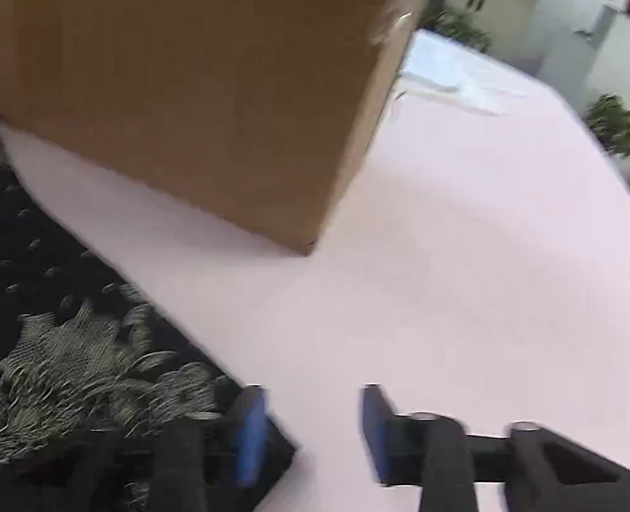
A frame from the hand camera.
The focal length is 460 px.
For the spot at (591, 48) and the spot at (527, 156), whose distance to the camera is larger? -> spot at (591, 48)
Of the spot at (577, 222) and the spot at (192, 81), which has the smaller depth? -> spot at (192, 81)
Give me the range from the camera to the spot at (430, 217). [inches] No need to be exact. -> 12
